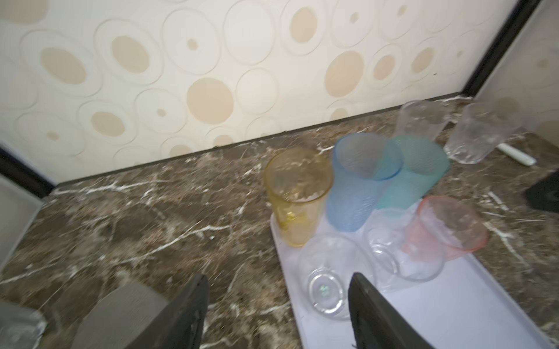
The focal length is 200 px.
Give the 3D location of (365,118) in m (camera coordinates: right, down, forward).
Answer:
(0.240, -0.141, 0.531)

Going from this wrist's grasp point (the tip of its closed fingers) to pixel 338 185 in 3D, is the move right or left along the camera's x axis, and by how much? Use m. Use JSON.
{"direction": "right", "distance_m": 0.082}

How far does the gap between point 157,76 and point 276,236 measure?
376 mm

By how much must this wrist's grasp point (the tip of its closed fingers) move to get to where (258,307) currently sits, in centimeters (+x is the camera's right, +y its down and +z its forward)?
(-2.5, 12.4, 18.1)

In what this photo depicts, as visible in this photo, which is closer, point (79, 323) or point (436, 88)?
point (79, 323)

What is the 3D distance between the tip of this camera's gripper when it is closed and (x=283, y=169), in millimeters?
177

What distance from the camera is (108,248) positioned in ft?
1.138

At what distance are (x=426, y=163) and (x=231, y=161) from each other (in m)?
0.372

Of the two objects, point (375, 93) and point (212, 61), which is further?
point (375, 93)

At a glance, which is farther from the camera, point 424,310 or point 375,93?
point 375,93

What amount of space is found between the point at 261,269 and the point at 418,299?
221mm

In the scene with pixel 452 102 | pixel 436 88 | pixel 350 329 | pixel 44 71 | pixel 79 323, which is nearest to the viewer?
pixel 350 329

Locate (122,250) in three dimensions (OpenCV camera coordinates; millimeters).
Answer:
(-271, 125, 343)

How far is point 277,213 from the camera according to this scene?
250mm

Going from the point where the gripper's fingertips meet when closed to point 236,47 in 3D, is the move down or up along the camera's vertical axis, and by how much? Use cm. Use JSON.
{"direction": "up", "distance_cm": 29.2}

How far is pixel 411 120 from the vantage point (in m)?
0.394

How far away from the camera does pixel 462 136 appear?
390mm

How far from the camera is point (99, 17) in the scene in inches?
12.54

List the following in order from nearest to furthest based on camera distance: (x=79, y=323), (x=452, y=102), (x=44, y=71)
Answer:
(x=79, y=323)
(x=44, y=71)
(x=452, y=102)

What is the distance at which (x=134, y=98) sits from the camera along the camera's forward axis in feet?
1.345

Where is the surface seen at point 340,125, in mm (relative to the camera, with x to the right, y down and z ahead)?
(167, -121, 521)

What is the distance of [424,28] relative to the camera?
46.3 cm

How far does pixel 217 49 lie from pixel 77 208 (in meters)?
0.422

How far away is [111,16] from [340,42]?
433 mm

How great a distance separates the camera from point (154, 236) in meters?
0.357

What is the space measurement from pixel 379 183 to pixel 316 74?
347 mm

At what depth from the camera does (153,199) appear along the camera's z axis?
410 mm
